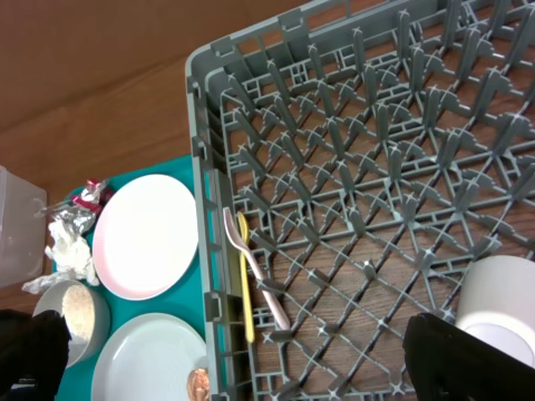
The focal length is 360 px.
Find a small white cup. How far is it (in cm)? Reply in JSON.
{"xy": [514, 305], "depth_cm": 26.3}
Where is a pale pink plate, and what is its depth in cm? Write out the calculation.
Position in the image: (145, 241)
Opposite edges: (145, 176), (145, 299)
Span in the image = 299 - 176 = 123 px
Actual span ≈ 18.3 cm
Distance from the camera = focal length * actual span / span in the image = 360 * 18.3 / 123 = 53.6 cm
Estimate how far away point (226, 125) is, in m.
0.533
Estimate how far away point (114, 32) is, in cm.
59.6
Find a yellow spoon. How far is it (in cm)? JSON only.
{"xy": [240, 216], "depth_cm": 46.8}
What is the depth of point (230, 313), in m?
0.404
